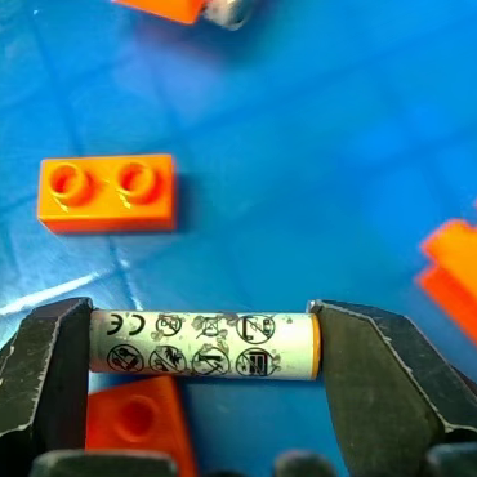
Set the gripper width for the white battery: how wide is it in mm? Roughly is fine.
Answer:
14
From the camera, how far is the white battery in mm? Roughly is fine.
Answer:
110
